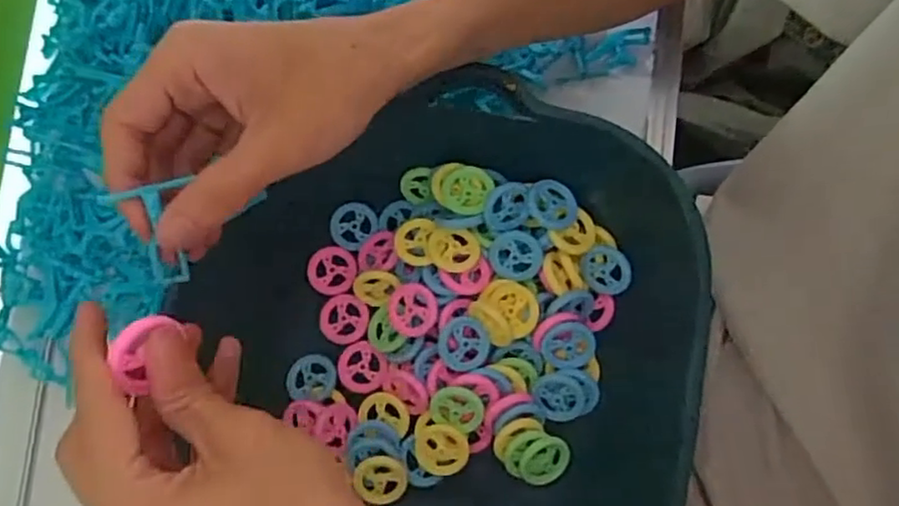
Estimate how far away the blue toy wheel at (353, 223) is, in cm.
40.4
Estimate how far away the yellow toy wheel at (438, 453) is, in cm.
36.5
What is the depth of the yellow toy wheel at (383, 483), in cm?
36.3
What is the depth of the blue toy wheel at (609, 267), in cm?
37.1
